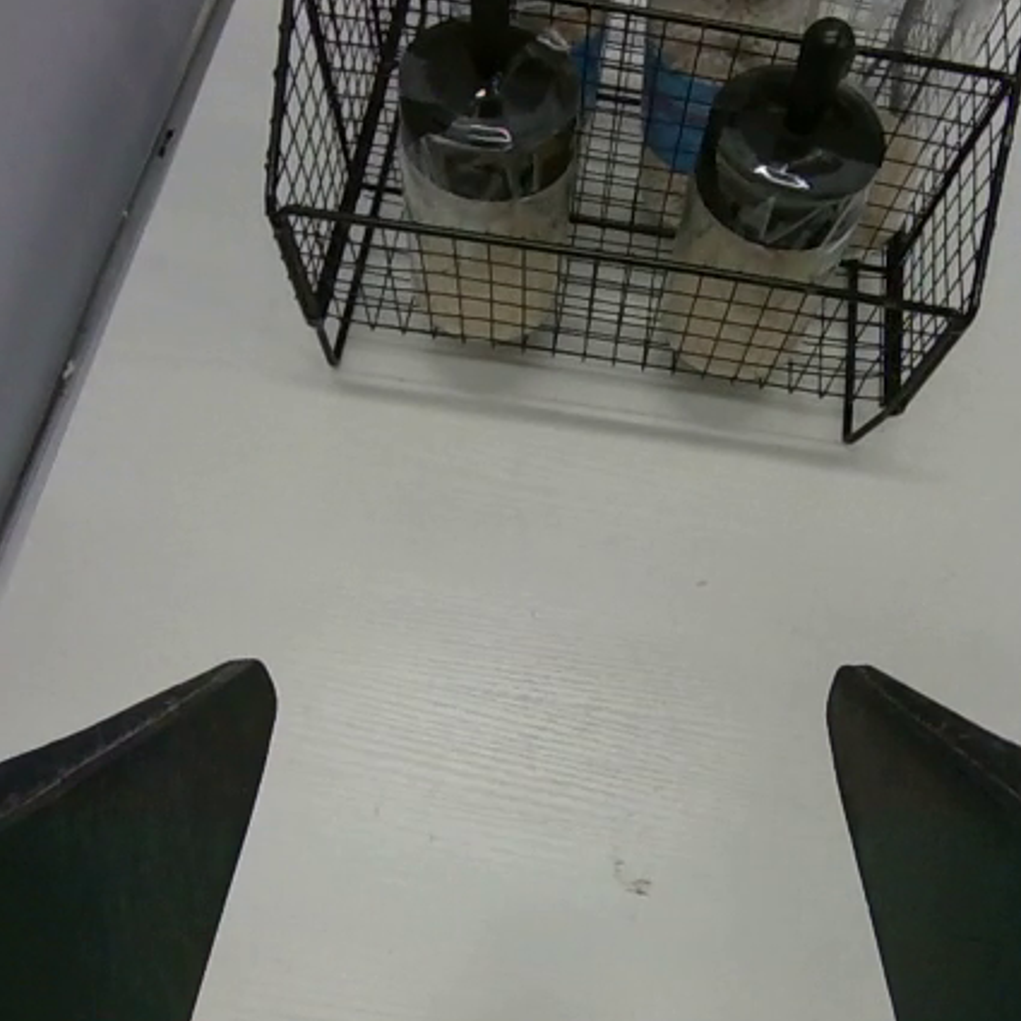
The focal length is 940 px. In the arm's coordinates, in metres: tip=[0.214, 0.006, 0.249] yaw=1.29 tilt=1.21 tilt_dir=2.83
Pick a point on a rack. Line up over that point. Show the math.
Rack: pixel (596, 320)
Where the gripper would land: (531, 806)
Error right in the image ≈ 0.027 m
Error up in the image ≈ 0.225 m
Image right, in the arm's axes = (cos(yaw), sin(yaw)) = (cos(1.29), sin(1.29)) = (0.277, 0.961)
Image up, in the arm's axes = (-sin(yaw), cos(yaw)) = (-0.961, 0.277)
Move = error right × image right + error up × image up = 0.027 × (0.277, 0.961) + 0.225 × (-0.961, 0.277) = (-0.209, 0.088) m
New position = tip + move = (0.214, 0.006) + (-0.209, 0.088) = (0.005, 0.094) m
Distance to move = √((-0.209)² + 0.088²) = 0.227 m
Already lined up (within 0.02 m)? 0.227 ≥ 0.02, so no
